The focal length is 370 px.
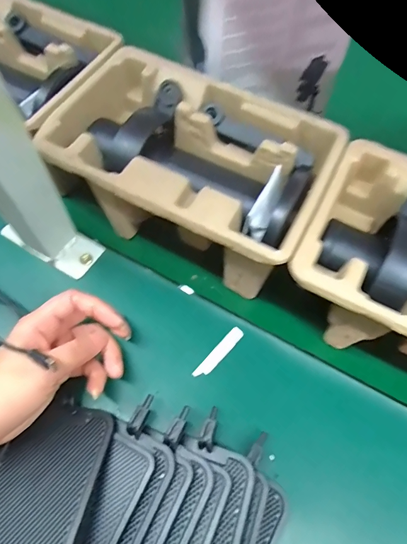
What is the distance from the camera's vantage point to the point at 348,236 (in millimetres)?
293

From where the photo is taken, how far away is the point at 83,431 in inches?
10.92

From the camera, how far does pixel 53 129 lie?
0.293 metres

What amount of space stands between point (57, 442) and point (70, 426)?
1.3cm

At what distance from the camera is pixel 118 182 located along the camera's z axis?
0.911 feet

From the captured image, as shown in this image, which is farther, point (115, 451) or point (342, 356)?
point (342, 356)

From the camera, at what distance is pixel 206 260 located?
0.382 metres

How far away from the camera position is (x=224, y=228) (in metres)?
0.264

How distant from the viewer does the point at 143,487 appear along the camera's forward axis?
0.254 m

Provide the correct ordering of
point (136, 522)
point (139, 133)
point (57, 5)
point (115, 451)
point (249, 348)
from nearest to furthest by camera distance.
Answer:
point (136, 522)
point (115, 451)
point (139, 133)
point (249, 348)
point (57, 5)

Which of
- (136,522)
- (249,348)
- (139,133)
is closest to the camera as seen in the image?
(136,522)

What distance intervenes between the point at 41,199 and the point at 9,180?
0.147ft

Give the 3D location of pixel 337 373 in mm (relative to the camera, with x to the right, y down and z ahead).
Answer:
(133, 100, 365)

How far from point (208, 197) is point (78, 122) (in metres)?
0.140

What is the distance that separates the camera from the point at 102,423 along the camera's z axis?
0.280 m

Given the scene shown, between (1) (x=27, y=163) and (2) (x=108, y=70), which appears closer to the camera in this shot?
(1) (x=27, y=163)

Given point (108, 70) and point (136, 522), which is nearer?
point (136, 522)

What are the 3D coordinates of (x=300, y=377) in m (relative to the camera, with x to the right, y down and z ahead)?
(0.096, 0.104, 0.365)

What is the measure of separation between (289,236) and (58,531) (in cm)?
24.5

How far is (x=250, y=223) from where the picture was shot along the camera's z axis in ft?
0.934

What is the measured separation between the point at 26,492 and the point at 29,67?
15.33 inches

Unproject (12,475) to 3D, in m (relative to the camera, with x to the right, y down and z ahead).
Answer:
(-0.135, 0.144, 0.260)

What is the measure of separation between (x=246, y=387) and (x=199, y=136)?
23.6cm
